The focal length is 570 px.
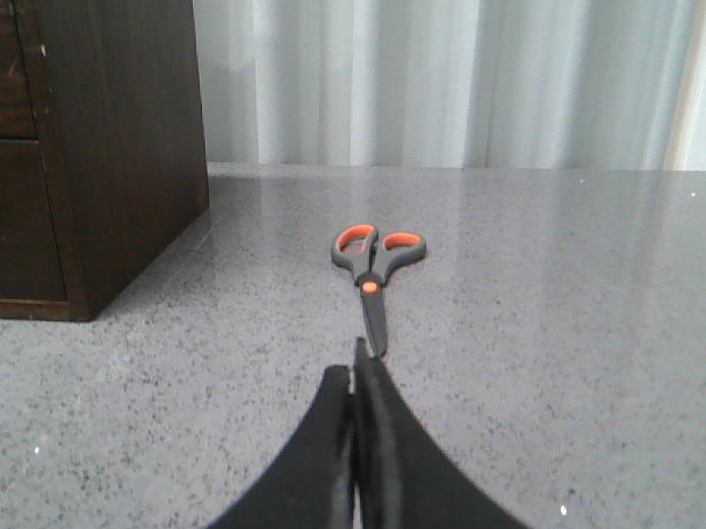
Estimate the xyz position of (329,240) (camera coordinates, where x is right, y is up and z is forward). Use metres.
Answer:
(-0.021, 0.021, 0.504)

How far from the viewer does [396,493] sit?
0.232 ft

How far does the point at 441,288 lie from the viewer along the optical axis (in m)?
0.42

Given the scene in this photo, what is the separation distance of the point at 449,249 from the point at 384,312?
0.438ft

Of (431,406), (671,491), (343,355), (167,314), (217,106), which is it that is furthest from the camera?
(217,106)

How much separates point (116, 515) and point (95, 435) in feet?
0.17

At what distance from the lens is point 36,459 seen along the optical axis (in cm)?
24.8

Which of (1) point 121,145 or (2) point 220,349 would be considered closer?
(2) point 220,349

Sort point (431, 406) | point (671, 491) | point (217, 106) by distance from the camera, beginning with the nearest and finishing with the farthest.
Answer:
point (671, 491)
point (431, 406)
point (217, 106)

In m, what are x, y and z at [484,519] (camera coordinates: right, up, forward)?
(0.015, -0.028, 0.065)

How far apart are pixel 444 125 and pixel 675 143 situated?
0.988 feet

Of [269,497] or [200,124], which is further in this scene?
[200,124]

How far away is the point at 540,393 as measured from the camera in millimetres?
298

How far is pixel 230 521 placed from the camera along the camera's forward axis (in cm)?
6.5

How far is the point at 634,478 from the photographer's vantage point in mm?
245

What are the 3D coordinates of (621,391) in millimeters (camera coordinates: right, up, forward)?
(139, -66, 302)

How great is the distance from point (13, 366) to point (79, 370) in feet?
0.12

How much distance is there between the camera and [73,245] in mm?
337

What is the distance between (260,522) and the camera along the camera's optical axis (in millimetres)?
65

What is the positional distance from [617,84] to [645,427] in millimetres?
585

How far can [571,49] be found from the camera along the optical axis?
71.7 cm

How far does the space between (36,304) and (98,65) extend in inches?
5.92
